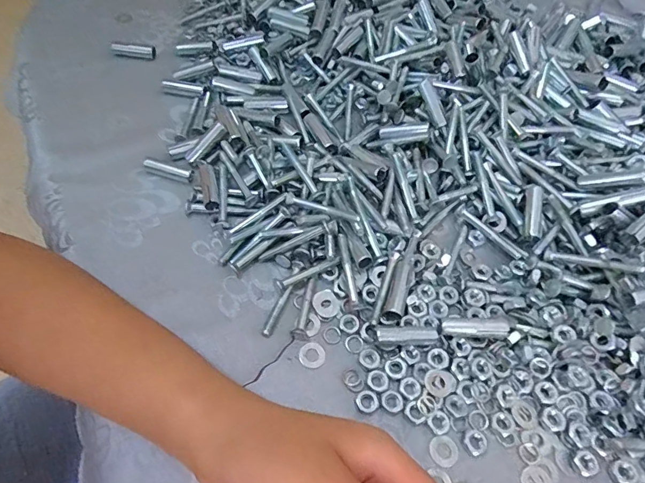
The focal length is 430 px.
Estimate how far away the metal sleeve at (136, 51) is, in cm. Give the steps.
Edge pixels: (111, 49), (156, 53)
Real size: about 4.4 cm
Size in pixels = sqrt((156 - 111)^2 + (53 - 49)^2) = 45 px
Depth = focal length * real size / size in pixels = 430 * 4.4 / 45 = 42.0 cm
